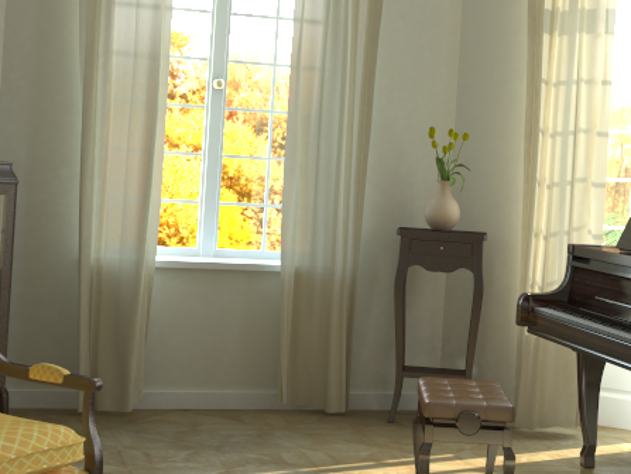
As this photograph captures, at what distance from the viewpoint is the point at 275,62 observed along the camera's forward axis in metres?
7.69

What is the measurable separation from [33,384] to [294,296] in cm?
155

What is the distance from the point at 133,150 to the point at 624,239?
2.82m

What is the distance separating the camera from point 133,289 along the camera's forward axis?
7.01 meters

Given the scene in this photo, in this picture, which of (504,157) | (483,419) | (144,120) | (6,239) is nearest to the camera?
(483,419)

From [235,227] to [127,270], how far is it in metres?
0.92

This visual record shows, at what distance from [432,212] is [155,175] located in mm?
1600

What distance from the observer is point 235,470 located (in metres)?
6.02

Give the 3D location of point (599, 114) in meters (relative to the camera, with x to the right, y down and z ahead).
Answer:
(1.61, -0.69, 6.98)

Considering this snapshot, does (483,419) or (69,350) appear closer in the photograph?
(483,419)

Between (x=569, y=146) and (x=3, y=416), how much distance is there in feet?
12.9

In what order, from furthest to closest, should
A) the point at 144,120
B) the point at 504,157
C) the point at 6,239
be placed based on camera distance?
the point at 504,157
the point at 144,120
the point at 6,239

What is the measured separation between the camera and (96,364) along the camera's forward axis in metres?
7.15

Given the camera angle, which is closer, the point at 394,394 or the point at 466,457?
the point at 466,457

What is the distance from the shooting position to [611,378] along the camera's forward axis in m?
7.48

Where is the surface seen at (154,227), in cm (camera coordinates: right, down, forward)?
(-90, -6, 712)

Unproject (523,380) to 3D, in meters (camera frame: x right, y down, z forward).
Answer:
(1.20, 0.82, 7.22)

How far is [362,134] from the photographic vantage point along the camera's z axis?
291 inches

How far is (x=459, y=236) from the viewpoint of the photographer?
23.5 feet

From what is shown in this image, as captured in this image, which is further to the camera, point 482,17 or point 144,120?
point 482,17

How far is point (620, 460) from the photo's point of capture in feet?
21.7

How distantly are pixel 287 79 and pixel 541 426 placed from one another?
2587mm

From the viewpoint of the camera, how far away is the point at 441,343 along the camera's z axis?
25.4 ft
